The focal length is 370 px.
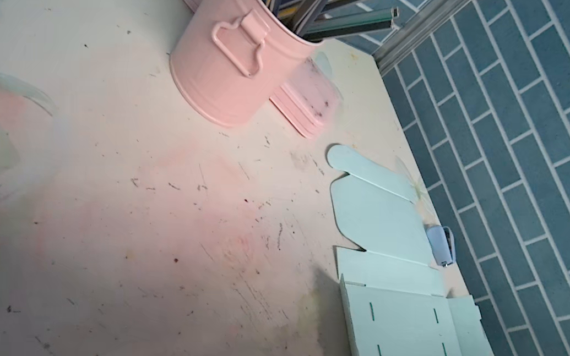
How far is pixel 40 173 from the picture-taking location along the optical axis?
0.26m

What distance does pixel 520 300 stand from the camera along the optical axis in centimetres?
60.1

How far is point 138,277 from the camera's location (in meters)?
0.26

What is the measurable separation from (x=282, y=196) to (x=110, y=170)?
0.17 metres

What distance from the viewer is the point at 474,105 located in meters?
0.68

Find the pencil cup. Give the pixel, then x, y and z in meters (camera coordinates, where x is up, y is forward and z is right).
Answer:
(226, 67), at (0.083, 0.337, -0.048)

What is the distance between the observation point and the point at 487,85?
0.66 metres

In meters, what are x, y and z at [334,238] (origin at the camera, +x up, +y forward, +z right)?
(-0.068, 0.420, 0.057)

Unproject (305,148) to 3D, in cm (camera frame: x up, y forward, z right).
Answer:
(2.9, 46.2, 2.7)

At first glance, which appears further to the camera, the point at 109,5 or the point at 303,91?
the point at 303,91

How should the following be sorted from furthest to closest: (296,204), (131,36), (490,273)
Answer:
(490,273) → (296,204) → (131,36)

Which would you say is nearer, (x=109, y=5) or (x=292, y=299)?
(x=292, y=299)

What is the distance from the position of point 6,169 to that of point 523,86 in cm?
69.3

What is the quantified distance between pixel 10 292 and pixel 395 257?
40.4cm

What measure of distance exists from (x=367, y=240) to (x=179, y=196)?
0.24m

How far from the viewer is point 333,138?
51.6cm

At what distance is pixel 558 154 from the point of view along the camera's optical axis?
1.891 feet

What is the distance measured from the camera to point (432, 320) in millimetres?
479
